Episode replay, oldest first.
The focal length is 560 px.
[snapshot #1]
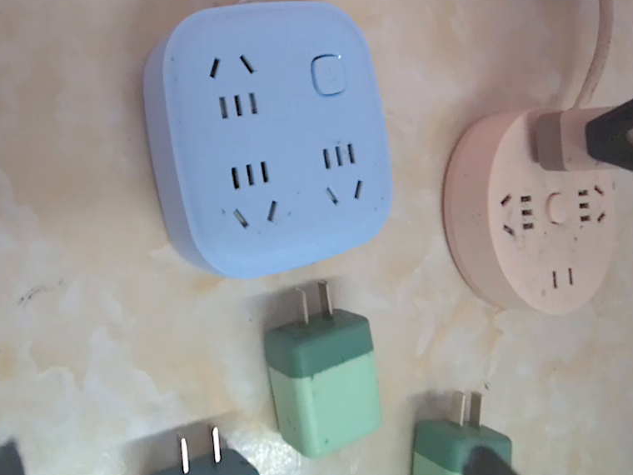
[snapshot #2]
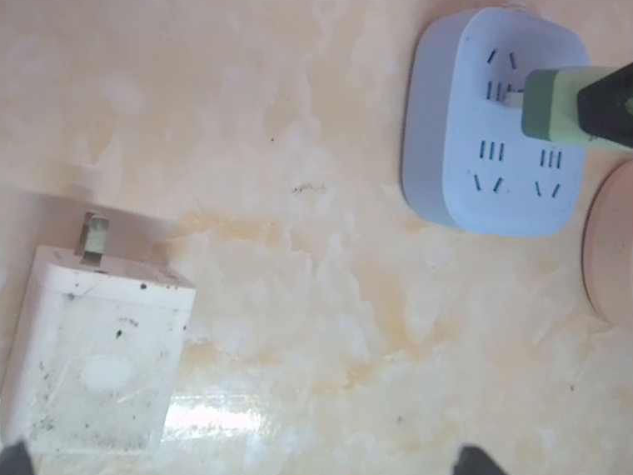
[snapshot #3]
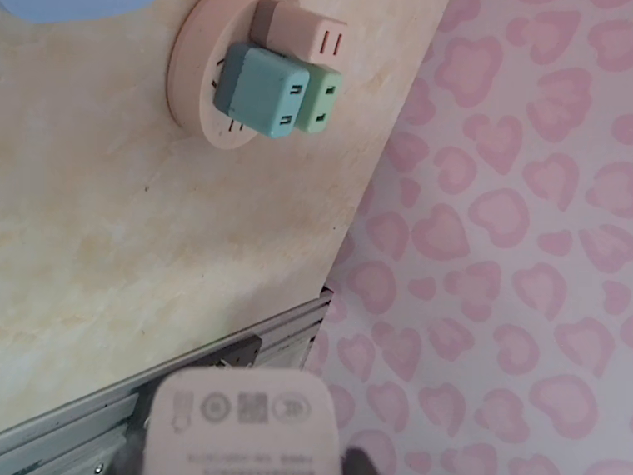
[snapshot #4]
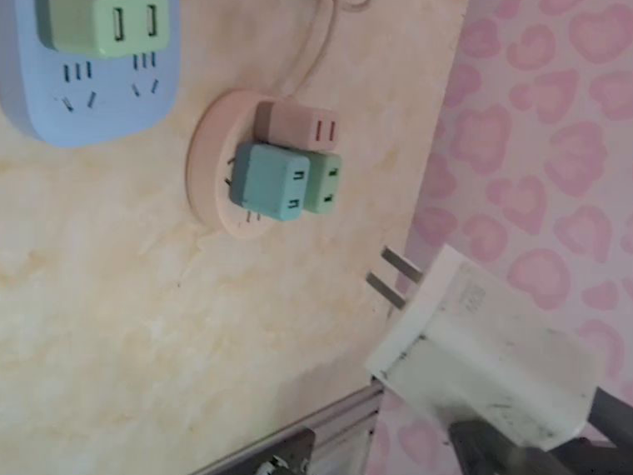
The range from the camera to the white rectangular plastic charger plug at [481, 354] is 18.2 cm.
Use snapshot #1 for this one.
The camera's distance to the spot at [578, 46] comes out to 37.0 cm.
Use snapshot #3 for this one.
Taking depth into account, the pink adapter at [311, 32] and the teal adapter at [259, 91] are 4.3 cm apart.
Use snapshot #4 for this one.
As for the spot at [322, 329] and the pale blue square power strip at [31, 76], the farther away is the spot at [322, 329].
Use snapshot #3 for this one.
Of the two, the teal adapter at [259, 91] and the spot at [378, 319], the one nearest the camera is the teal adapter at [259, 91].
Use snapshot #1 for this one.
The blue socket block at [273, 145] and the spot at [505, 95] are 17.8 cm apart.
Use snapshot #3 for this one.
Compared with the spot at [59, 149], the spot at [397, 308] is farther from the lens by 55.4 cm.
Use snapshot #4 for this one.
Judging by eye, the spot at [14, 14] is 21.7 cm from the camera.
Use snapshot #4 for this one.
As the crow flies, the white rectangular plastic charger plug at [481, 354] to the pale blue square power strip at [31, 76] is 20.8 cm.
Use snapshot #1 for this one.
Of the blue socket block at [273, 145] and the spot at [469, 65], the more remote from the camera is the spot at [469, 65].
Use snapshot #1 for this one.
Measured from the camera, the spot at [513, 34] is 33.6 cm away.
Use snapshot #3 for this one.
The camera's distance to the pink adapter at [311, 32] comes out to 31.1 cm.
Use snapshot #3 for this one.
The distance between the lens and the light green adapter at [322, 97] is 35.2 cm.
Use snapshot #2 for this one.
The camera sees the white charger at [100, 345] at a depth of 18.0 cm.
